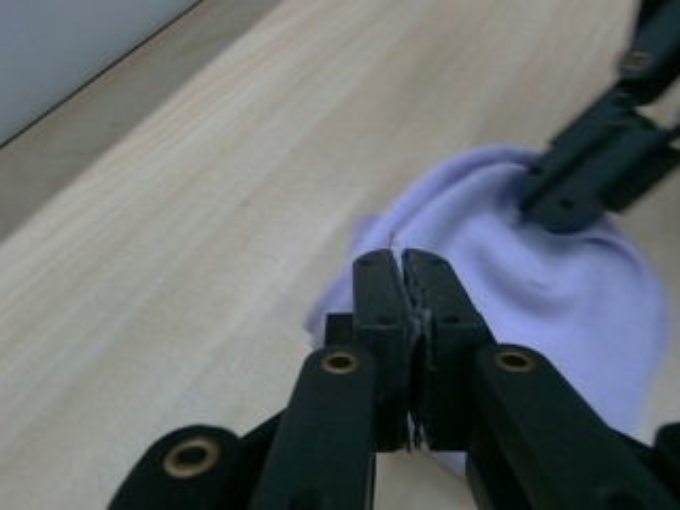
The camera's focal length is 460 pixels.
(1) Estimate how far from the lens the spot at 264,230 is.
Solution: About 15.8 centimetres.
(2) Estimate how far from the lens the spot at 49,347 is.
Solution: About 13.3 centimetres.
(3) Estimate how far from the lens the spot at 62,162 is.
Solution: About 16.6 centimetres.
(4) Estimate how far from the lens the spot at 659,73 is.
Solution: About 11.8 centimetres.
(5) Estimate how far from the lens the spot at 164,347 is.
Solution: About 13.6 centimetres.
